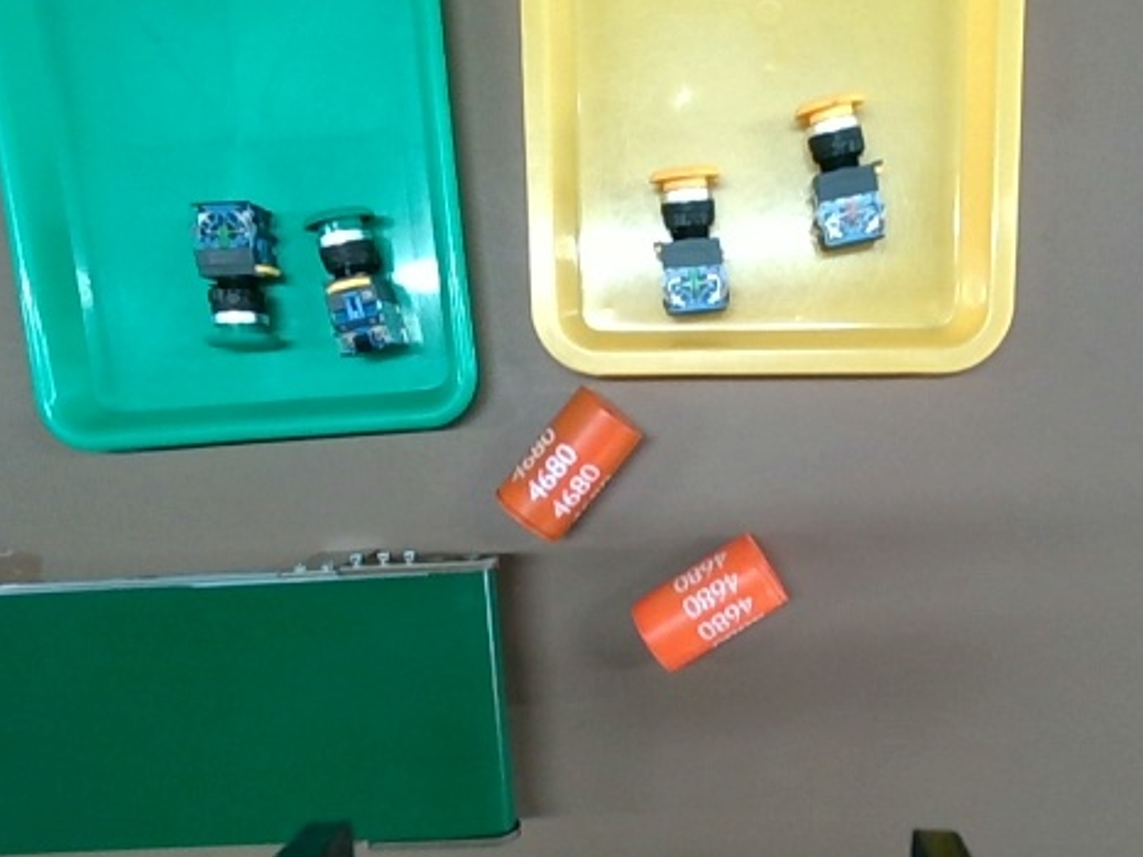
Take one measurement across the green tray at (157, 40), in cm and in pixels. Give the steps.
Real size ≈ 25.1 cm
Opposite edges: (1, 192), (454, 148)
Apparent size = √((454 − 1)² + (192 − 148)²) = 455 px
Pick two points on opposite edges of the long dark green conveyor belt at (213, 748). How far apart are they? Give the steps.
Real size ≈ 15.1 cm
Opposite edges: (208, 576), (216, 846)
Apparent size = √((216 − 208)² + (846 − 576)²) = 270 px
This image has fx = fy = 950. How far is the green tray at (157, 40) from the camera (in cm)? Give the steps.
Depth = focal length × real size ÷ apparent size = 950 × 25.1 ÷ 455 = 52.4 cm
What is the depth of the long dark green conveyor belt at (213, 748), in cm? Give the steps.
Depth = focal length × real size ÷ apparent size = 950 × 15.1 ÷ 270 = 53.1 cm
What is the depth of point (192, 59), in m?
0.527
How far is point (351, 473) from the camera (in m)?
0.559
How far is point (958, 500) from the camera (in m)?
0.557
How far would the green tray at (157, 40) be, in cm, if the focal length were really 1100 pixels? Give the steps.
Depth = focal length × real size ÷ apparent size = 1100 × 25.1 ÷ 455 = 60.7 cm
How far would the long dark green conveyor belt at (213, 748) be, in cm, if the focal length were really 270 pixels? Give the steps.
Depth = focal length × real size ÷ apparent size = 270 × 15.1 ÷ 270 = 15.1 cm
